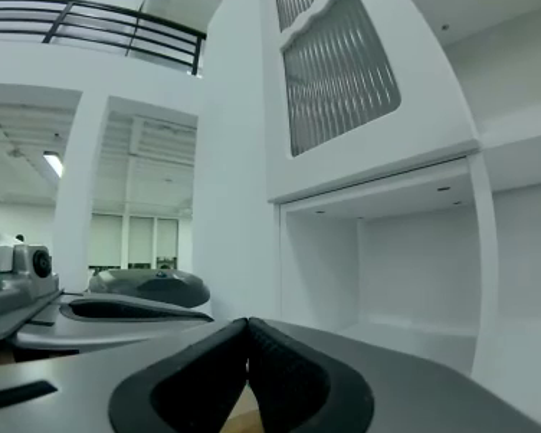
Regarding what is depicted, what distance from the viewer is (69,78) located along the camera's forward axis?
1.105 m

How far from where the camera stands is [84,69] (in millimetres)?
1169

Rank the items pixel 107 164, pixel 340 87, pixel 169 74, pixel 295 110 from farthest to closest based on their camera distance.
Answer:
pixel 107 164 → pixel 169 74 → pixel 295 110 → pixel 340 87

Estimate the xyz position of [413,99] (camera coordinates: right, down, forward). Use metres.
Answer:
(0.148, -0.117, 0.187)

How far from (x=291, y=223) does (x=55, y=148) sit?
359.5 centimetres

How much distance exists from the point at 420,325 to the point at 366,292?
135 mm

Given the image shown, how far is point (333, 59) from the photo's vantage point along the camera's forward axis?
278 mm

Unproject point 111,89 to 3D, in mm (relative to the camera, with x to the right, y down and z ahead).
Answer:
(-1229, -1006, 1305)

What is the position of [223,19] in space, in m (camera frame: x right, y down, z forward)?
(-0.395, -1.832, 1.572)

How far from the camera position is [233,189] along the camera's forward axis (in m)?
1.077

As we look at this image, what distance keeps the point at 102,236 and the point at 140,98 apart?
13.823 ft

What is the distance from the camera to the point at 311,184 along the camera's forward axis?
29.4 cm

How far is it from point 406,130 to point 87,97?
6.526 ft

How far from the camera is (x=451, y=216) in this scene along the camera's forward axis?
0.335 m

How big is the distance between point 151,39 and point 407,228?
2762mm

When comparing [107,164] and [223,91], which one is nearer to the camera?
[223,91]

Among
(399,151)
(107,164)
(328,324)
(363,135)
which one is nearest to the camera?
(399,151)

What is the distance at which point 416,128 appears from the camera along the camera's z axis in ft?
0.612

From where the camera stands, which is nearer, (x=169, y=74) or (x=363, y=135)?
(x=363, y=135)

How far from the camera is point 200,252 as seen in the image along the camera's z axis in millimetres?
1380

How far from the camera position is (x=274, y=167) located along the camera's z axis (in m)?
0.363

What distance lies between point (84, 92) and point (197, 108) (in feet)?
3.118

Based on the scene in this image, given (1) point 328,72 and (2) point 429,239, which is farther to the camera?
(2) point 429,239
